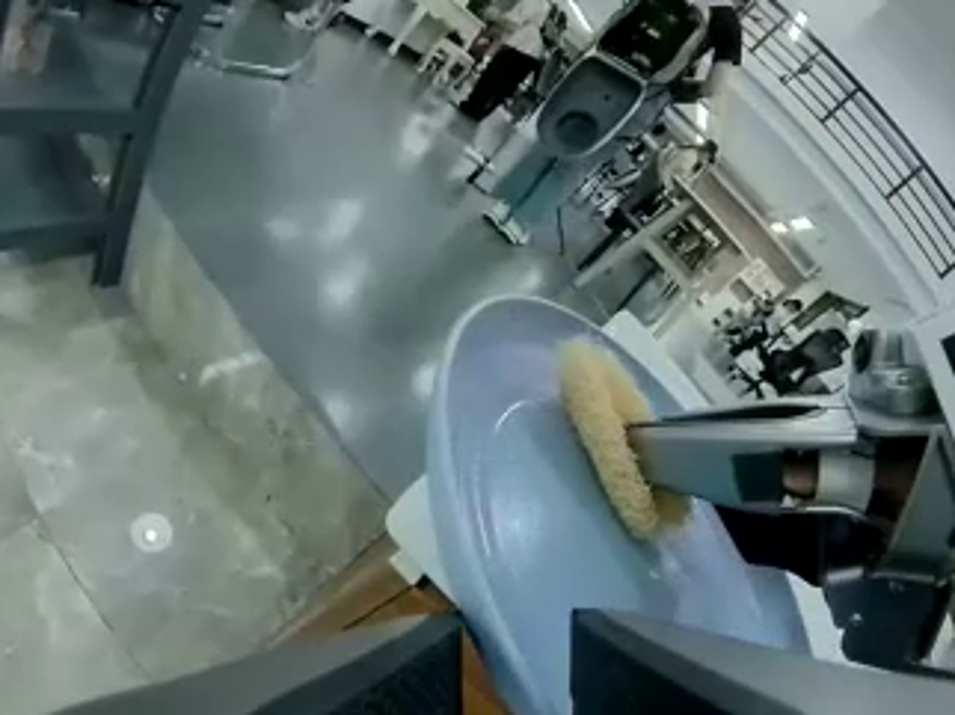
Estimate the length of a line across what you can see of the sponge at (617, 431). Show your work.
Actual size ~ 9.6 cm
Endpoints: (576, 338), (662, 533)
Size in pixels = sqrt((662 - 576)**2 + (533 - 338)**2) = 213 px
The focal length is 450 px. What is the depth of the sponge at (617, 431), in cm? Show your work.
Depth = focal length * actual size / size in pixels = 450 * 9.6 / 213 = 20.3 cm
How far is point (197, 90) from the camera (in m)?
1.07
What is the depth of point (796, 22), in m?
3.77
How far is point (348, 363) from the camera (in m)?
0.82
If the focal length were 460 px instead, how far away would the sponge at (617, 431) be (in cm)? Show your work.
Depth = focal length * actual size / size in pixels = 460 * 9.6 / 213 = 20.7 cm
